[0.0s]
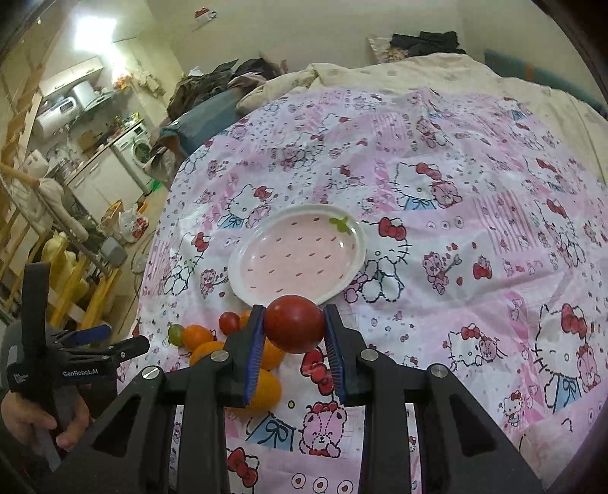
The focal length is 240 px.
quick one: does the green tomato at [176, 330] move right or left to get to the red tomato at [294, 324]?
Right.
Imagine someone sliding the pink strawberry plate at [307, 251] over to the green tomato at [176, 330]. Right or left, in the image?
Left.
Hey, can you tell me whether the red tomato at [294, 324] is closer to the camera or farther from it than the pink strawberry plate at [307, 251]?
Closer.
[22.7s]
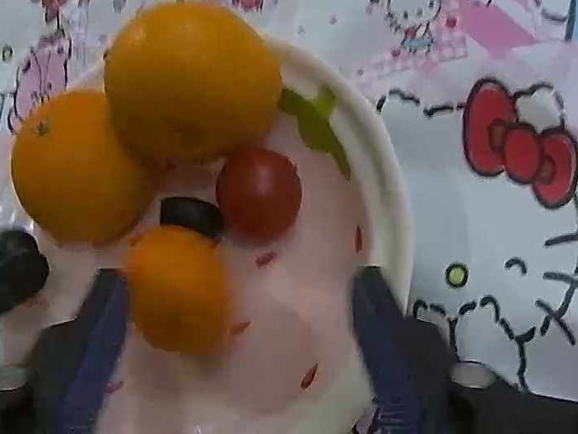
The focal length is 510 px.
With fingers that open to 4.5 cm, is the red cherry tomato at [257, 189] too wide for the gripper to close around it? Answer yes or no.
No.
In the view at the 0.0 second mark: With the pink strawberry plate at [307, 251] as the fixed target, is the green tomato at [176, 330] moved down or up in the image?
Up.
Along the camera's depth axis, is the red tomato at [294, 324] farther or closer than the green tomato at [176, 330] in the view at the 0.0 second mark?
Closer.
